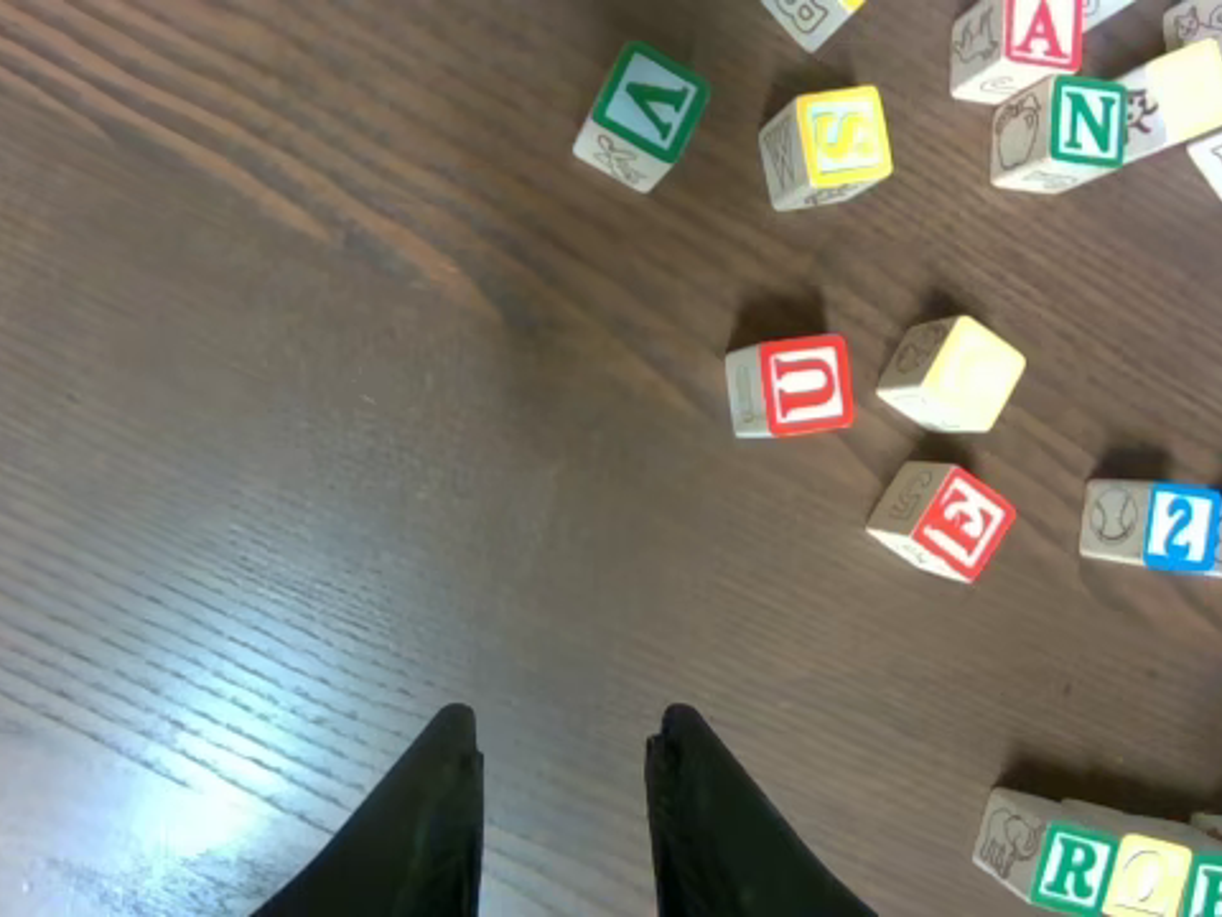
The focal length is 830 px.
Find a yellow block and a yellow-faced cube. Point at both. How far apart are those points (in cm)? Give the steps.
Yellow block: at (843, 115), depth ≈ 26.5 cm
Yellow-faced cube: at (955, 368), depth ≈ 27.4 cm
Offset in the image plane ≈ 9.0 cm
Depth offset = 27.4 - 26.5 = 0.9 cm
Distance = √(offset in the image plane² + depth offset²) = √(9.0² + 0.9²) = 9.0 cm
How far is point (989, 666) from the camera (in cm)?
31.2
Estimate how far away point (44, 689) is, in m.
0.259
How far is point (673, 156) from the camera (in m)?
0.256
